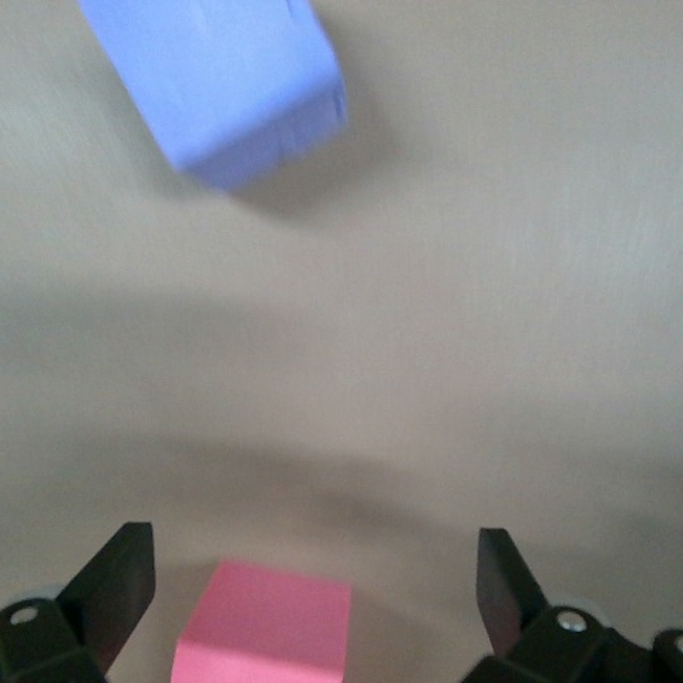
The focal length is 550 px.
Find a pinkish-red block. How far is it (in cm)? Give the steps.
Pixel: (265, 626)
Edges: (188, 621), (349, 621)
Span in pixels = 349 - 188 = 161 px
Real span ≈ 6.3 cm
Depth = focal length × real span / span in pixels = 550 × 6.3 / 161 = 21.5 cm
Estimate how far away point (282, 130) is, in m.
0.186
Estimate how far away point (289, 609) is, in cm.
21.9
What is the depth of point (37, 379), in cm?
23.9
